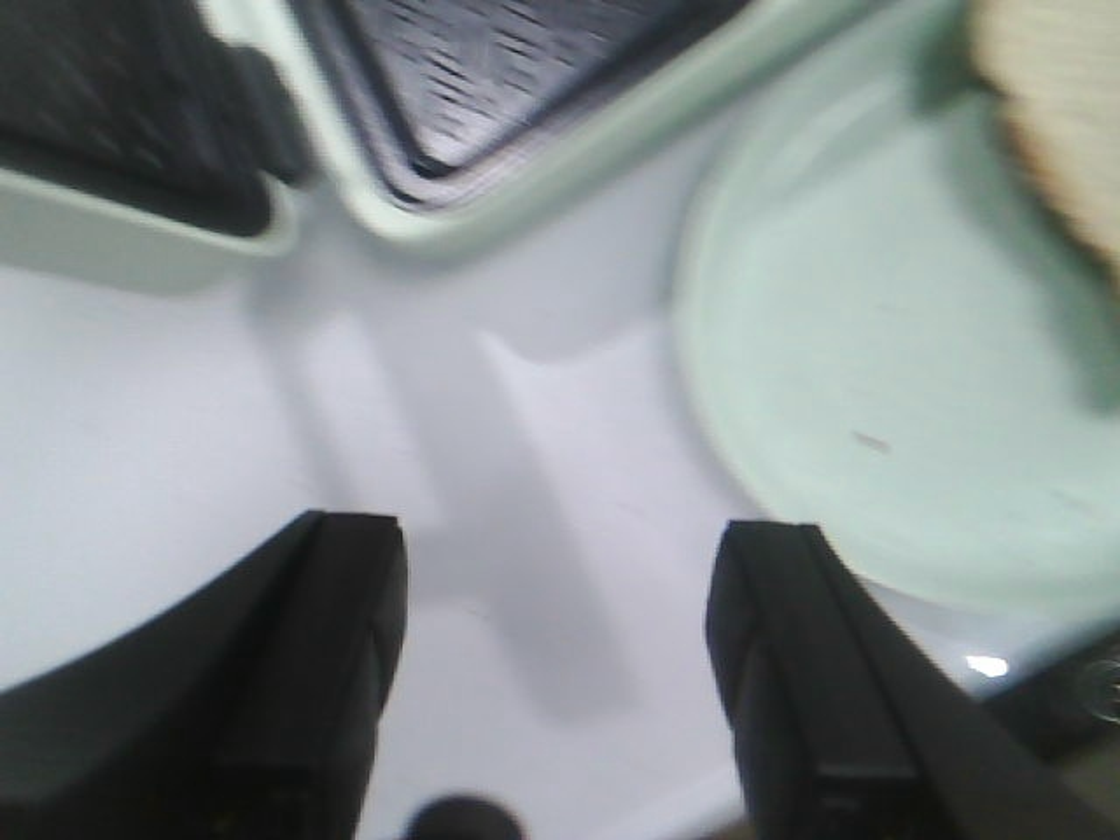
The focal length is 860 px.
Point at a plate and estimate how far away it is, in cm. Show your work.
Pixel: (900, 340)
Opposite edges: (770, 98), (1039, 613)
Apparent span = √((1039 − 770)² + (613 − 98)²) = 581 px
Real span ≈ 16.9 cm
Distance = focal length × real span ÷ apparent span = 860 × 16.9 ÷ 581 = 25.0 cm
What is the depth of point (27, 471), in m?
0.360
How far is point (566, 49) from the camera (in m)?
0.255
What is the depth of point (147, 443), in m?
0.345
